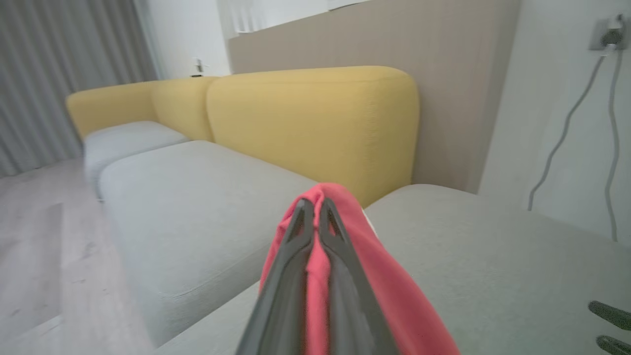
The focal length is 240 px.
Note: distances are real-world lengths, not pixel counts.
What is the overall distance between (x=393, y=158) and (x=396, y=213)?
10.14 inches

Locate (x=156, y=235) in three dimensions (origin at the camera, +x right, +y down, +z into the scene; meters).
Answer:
(-0.396, 0.118, 0.586)

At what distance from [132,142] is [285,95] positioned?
3.929 feet

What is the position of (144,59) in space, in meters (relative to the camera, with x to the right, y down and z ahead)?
(-2.042, -1.537, 2.778)

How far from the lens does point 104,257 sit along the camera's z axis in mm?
1049

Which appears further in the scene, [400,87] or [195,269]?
[400,87]

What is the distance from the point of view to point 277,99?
0.904 metres

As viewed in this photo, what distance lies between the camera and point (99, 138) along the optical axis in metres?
1.649

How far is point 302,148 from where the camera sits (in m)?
0.871

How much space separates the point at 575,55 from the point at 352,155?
2.507 ft

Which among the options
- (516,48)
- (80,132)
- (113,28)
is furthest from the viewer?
(113,28)

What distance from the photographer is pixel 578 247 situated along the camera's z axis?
42.6cm

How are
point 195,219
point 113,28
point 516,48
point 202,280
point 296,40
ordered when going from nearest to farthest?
1. point 202,280
2. point 195,219
3. point 516,48
4. point 296,40
5. point 113,28

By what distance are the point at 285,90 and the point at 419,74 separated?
468 millimetres

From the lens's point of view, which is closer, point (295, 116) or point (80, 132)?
point (295, 116)

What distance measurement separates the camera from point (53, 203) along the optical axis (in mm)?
1570

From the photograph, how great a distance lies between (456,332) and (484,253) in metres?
0.184

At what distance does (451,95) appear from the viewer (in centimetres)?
76.5

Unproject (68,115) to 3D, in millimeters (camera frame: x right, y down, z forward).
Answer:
(-2642, -777, 2437)

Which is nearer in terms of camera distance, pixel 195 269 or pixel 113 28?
pixel 195 269

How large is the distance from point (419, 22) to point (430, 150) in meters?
0.419

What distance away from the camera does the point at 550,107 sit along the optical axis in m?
0.784

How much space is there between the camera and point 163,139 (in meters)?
1.511
